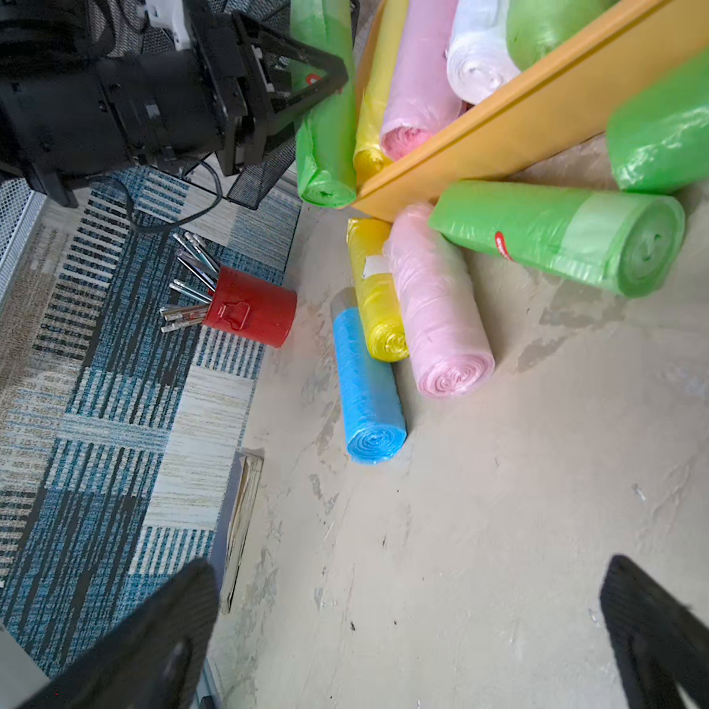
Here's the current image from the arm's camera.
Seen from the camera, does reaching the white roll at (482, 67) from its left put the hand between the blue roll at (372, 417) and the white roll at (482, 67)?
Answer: Yes.
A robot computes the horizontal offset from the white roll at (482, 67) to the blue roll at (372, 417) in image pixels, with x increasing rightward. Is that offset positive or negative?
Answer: Negative.
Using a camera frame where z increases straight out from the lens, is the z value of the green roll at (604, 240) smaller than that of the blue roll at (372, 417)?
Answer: Yes.
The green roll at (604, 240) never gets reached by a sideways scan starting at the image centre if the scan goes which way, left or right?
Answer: Left.
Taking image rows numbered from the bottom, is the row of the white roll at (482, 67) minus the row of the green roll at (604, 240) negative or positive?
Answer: Positive.
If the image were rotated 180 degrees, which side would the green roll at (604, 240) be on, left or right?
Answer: Left.
